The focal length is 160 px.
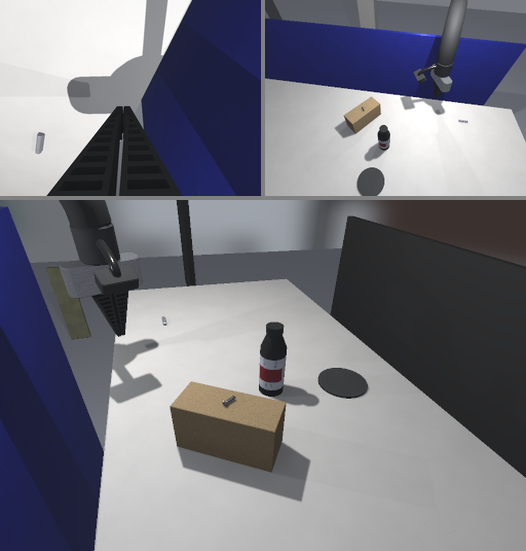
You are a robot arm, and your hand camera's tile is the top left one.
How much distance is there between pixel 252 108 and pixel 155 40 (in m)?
0.25

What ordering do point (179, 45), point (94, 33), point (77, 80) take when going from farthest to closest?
point (179, 45)
point (77, 80)
point (94, 33)

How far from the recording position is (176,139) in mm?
502

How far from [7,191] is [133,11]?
0.42m

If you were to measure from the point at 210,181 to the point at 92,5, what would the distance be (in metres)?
0.38

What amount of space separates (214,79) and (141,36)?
1.083 ft

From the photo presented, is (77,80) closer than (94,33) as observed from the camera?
No

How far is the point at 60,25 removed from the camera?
0.547 ft

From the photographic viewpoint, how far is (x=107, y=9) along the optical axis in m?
0.16

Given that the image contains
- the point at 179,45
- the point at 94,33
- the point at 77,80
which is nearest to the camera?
the point at 94,33

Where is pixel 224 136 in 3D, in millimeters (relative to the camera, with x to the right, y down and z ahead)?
(199, 81, 329)

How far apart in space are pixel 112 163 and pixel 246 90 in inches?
13.17

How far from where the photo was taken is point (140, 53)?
0.18 meters

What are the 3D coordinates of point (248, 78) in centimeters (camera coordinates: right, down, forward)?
(24.4, -4.1, 31.8)

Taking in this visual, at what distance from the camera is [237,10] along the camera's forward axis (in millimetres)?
424

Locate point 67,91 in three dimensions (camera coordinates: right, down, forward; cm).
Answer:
(-8.4, -0.9, 20.7)

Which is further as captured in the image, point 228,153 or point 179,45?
point 179,45

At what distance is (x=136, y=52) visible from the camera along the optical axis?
0.590 ft

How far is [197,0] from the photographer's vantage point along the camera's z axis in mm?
718

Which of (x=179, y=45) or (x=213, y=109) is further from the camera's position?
(x=179, y=45)

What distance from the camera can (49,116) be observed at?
0.23m

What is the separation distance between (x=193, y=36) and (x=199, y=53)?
0.13m

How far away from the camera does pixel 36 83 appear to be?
20.2 centimetres
